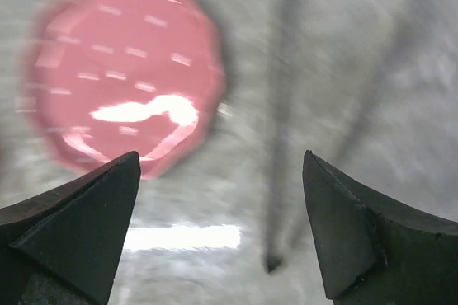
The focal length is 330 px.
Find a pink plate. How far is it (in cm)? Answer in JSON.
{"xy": [126, 76], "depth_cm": 29.9}
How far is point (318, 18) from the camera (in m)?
0.275
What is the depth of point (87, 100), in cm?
30.6
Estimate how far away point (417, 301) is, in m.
0.060
